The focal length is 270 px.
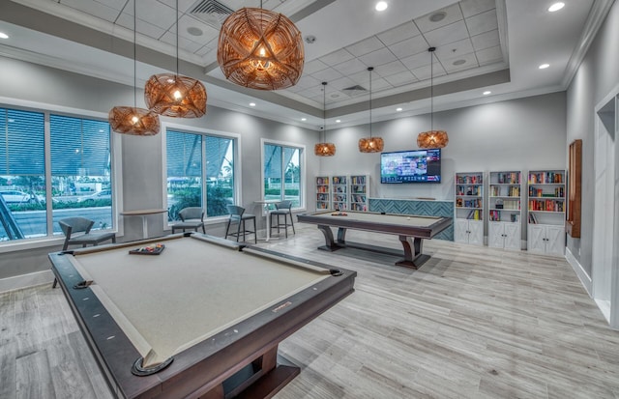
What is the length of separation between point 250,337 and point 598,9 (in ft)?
14.7

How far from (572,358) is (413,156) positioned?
5.41 m

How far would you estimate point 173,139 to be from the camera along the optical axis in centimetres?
552

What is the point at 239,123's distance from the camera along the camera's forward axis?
655 cm

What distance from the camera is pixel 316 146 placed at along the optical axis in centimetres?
618

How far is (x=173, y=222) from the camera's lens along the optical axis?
5.48m

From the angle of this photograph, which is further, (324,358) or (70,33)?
(70,33)

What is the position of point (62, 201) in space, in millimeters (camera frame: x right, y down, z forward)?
(-3816, 30, 4191)

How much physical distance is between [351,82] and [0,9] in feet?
17.3

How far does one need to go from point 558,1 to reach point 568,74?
2.52 metres

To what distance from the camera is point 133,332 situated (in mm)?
1089

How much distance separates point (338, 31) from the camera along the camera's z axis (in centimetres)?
350

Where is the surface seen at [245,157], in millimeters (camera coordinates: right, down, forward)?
(-1589, -1028, 6707)

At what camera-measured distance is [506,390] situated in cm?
186

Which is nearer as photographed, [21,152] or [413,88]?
[21,152]

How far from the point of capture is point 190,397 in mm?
889

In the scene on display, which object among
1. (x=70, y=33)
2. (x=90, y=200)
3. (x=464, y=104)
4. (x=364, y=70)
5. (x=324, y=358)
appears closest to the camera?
(x=324, y=358)

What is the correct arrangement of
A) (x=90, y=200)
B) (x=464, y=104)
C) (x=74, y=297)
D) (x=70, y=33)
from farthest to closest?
(x=464, y=104) → (x=90, y=200) → (x=70, y=33) → (x=74, y=297)

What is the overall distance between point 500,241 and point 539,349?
3.95m

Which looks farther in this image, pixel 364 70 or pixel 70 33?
pixel 364 70

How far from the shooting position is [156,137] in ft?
16.8

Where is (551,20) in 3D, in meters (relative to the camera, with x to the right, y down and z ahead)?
(2.77, -2.05, 3.11)

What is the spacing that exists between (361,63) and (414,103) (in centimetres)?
209
